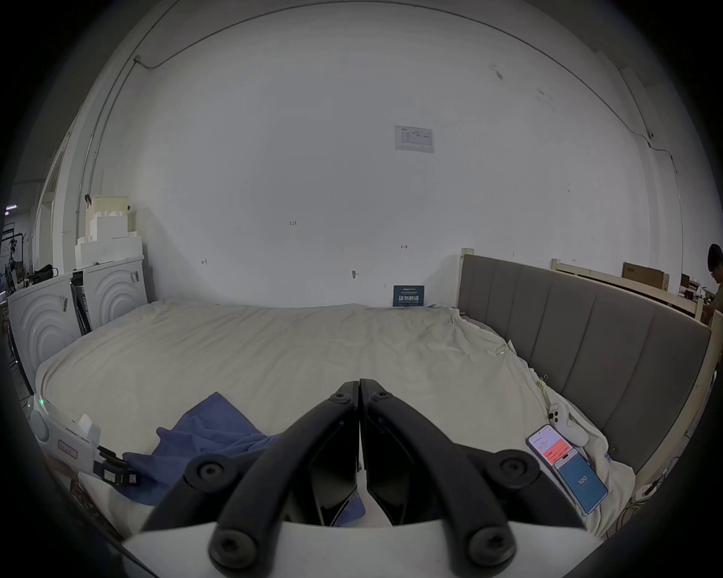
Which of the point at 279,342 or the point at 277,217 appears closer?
the point at 279,342

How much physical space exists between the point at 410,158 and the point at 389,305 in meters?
0.847

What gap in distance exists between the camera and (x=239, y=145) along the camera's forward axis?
98.1cm

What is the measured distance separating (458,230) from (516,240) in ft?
1.433

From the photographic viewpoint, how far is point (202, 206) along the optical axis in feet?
3.486

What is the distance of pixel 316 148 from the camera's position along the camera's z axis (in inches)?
39.61

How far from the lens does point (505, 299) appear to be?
25.79 inches

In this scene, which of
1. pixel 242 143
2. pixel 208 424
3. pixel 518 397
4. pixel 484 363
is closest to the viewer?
pixel 208 424

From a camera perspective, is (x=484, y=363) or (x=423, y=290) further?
(x=423, y=290)

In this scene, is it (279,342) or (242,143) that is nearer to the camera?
(279,342)

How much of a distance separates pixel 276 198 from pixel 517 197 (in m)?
1.470

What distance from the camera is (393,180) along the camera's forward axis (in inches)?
41.47

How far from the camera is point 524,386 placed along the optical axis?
41.1 centimetres

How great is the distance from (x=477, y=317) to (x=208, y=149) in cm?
185.4

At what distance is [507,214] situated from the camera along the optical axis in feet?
3.541

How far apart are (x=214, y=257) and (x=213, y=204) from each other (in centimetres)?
33.9

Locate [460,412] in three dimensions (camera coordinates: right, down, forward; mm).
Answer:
(216, 271, 389)

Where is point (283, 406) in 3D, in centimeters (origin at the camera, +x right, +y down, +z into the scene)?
(-17.8, 26.6, 41.8)

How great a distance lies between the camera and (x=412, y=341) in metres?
0.726

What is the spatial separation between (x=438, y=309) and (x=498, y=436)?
0.784 m

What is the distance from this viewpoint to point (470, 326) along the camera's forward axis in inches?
30.96

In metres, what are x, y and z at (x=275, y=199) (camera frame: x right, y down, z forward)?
(-0.484, -0.505, 1.070)

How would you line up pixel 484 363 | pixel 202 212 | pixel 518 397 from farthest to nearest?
pixel 202 212 → pixel 484 363 → pixel 518 397
